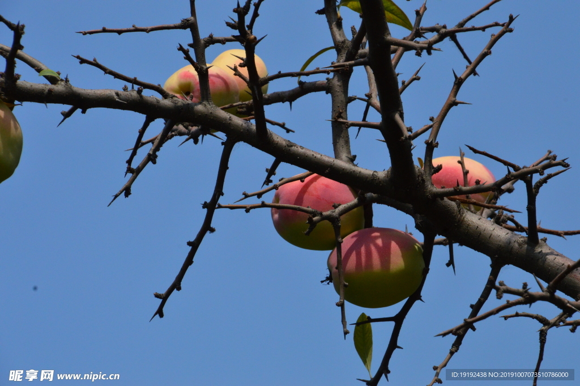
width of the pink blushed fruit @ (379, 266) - 0.082 m
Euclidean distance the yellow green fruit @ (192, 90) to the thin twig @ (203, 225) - 0.195 m
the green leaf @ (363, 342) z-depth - 0.801 m
